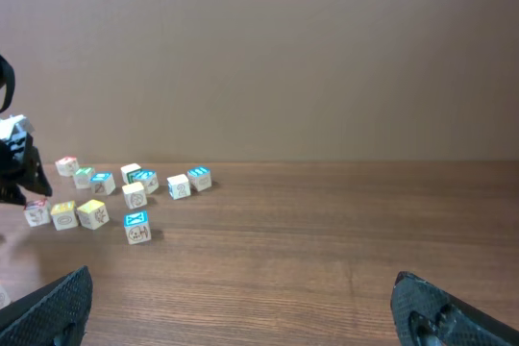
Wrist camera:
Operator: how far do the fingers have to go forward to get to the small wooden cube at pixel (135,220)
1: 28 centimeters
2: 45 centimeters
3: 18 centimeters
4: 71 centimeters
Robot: 1
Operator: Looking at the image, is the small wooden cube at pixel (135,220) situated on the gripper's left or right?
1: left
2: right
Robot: 1
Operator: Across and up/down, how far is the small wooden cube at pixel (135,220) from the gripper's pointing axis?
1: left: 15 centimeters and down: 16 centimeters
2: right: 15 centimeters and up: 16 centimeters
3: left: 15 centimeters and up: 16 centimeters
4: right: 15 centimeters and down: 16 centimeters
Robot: 1
